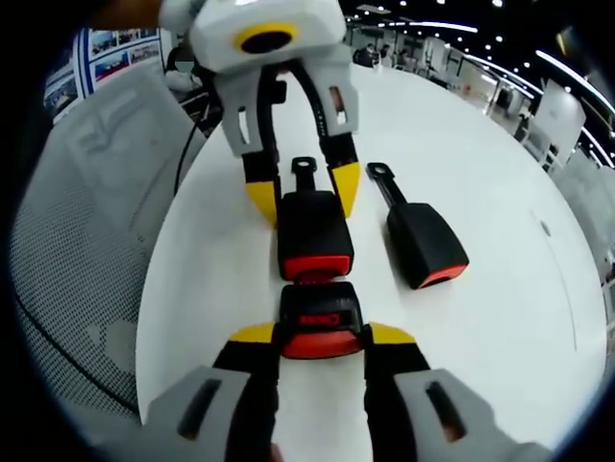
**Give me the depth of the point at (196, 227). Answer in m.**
0.171 m

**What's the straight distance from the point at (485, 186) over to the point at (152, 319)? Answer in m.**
0.458 m

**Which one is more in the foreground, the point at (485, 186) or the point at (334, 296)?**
The point at (334, 296)

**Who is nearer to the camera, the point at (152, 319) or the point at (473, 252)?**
The point at (152, 319)

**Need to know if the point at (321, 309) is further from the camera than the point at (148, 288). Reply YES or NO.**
NO

